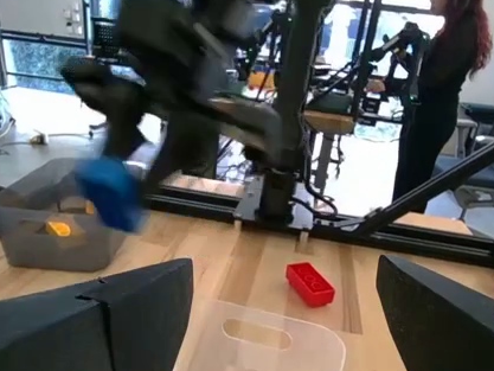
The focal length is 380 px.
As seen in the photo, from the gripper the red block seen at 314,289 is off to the right.
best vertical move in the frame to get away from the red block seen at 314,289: up
